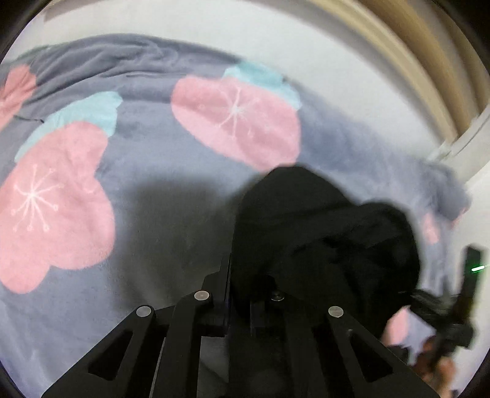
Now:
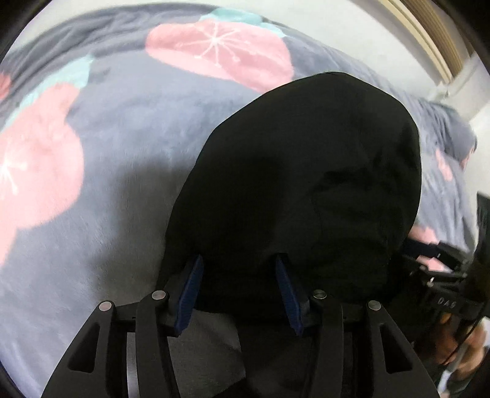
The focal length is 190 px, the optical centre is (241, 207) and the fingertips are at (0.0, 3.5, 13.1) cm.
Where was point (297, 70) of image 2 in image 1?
[303, 149]
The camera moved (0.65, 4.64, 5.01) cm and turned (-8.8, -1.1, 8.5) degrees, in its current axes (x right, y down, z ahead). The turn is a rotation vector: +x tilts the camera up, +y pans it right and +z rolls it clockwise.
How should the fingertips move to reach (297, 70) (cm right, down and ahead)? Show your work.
Match in image 1: (303, 149)
Lens distortion: too large to triangulate
Depth ≈ 20.9 cm
Right of the camera ≈ 7.9 cm
Down from the camera ≈ -19.3 cm
Offset = (right, down, depth) − fingertips = (7.9, -19.3, 20.9) − (0.0, 3.5, 13.1) = (7.9, -22.8, 7.8) cm
If I closed now, would that point be between the fingertips? no
